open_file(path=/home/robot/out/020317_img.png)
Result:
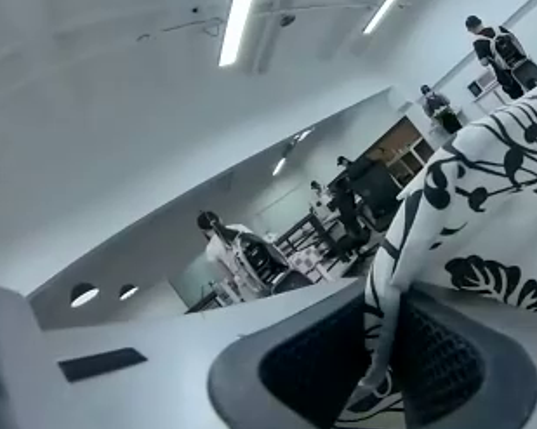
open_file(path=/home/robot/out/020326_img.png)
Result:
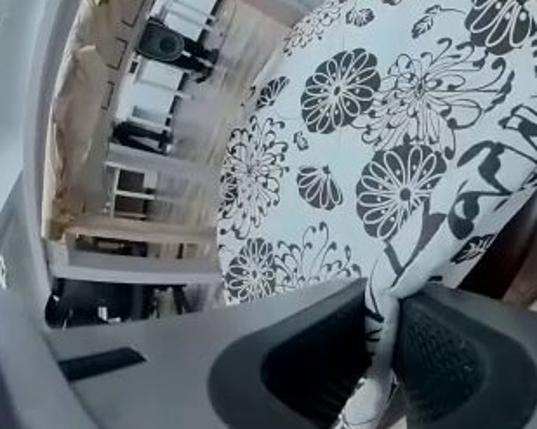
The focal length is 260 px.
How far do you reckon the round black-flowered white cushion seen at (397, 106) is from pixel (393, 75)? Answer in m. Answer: 0.03
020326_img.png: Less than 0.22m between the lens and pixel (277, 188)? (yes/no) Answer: no
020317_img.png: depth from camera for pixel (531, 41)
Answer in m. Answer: 2.22
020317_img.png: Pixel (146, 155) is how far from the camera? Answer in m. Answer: 3.78
